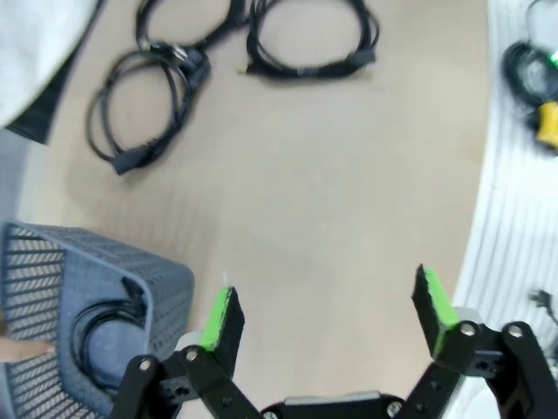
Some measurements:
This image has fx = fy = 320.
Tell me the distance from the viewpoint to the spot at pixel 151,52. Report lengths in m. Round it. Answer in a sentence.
The spot at pixel 151,52 sits about 0.35 m away.
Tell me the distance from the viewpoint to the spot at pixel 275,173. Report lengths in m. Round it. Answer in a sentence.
The spot at pixel 275,173 sits about 0.35 m away.
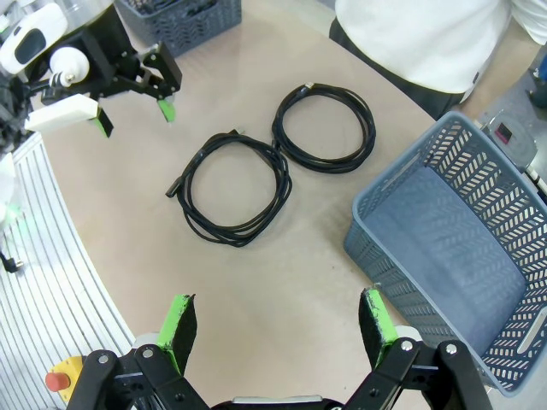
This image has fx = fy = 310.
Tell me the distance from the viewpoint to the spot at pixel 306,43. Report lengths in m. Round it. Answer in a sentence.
The spot at pixel 306,43 sits about 0.56 m away.
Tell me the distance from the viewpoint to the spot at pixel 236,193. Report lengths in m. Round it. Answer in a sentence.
The spot at pixel 236,193 sits about 0.45 m away.
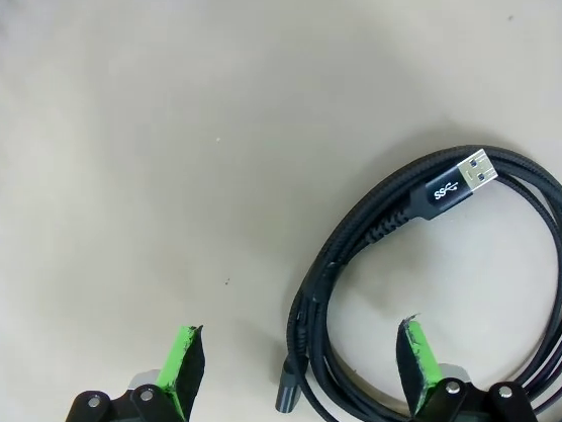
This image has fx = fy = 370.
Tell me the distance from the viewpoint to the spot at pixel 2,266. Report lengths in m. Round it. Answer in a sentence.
The spot at pixel 2,266 sits about 0.19 m away.
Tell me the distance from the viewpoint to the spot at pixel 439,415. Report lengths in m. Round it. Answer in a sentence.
The spot at pixel 439,415 sits about 0.08 m away.
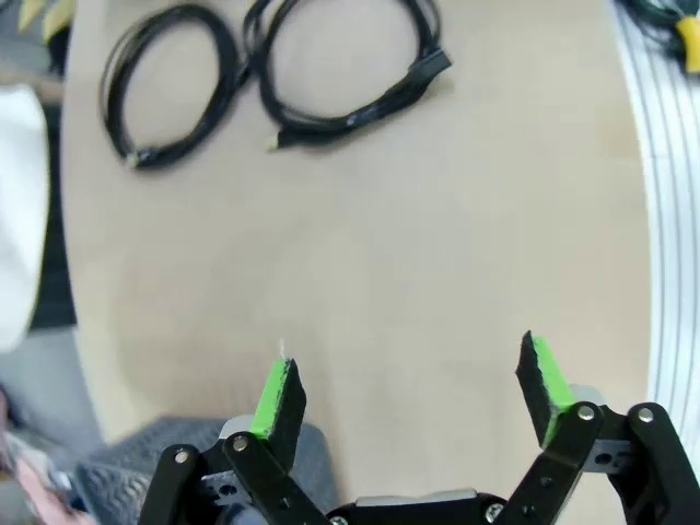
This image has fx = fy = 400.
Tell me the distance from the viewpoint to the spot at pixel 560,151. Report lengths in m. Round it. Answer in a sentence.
The spot at pixel 560,151 sits about 0.28 m away.
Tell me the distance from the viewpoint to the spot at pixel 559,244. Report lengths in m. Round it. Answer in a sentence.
The spot at pixel 559,244 sits about 0.29 m away.
